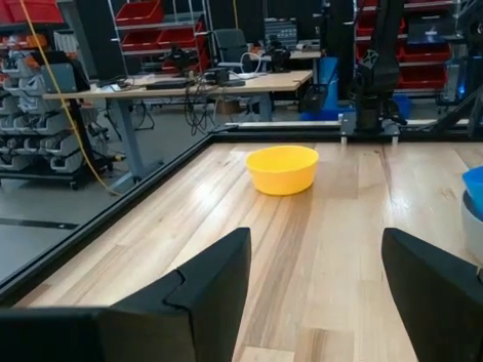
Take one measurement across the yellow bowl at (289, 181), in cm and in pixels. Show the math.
Physical size ≈ 10.5 cm
Edges: (249, 170), (315, 170)
Size in pixels = 315 - 249 = 66 px
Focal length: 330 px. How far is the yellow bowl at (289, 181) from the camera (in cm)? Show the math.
Depth = focal length × physical size / size in pixels = 330 × 10.5 / 66 = 52.5 cm
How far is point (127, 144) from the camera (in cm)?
284.4
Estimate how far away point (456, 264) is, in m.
0.077
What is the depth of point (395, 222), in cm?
44.1
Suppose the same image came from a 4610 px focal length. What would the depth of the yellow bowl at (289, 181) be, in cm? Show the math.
Depth = focal length × physical size / size in pixels = 4610 × 10.5 / 66 = 733.4 cm
